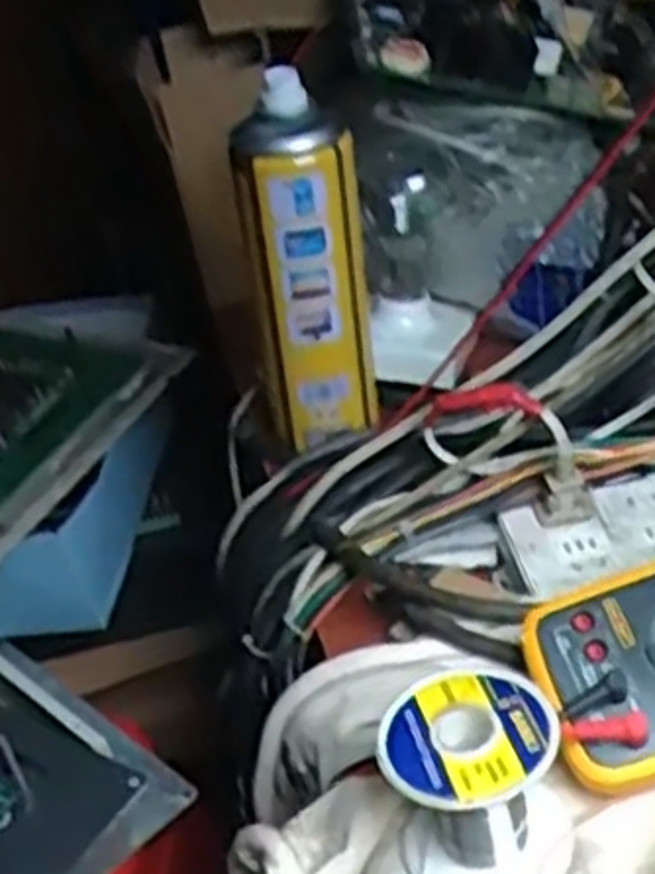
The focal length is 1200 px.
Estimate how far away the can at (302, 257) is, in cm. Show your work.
Edge pixels: (283, 65), (320, 441)
Physical size ≈ 20.9 cm
Size in pixels = sqrt((320 - 283)^2 + (441 - 65)^2) = 378 px
Depth = focal length * physical size / size in pixels = 1200 * 20.9 / 378 = 66.3 cm
